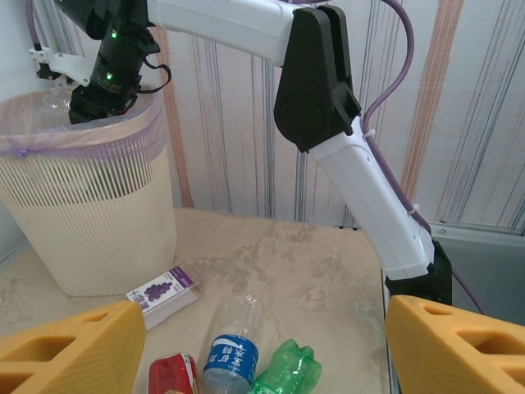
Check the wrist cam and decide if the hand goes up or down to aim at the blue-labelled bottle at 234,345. down
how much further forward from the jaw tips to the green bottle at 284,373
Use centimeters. 17.4 cm
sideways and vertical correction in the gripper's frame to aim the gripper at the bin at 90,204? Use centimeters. 23.7 cm left / 13.4 cm down
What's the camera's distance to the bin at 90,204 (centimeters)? 44.1 cm
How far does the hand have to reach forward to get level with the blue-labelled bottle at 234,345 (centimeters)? 20.3 cm
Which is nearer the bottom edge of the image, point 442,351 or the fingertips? point 442,351
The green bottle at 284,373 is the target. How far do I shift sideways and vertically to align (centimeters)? 2.7 cm right / 28.0 cm down
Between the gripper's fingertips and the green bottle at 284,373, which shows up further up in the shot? the gripper's fingertips
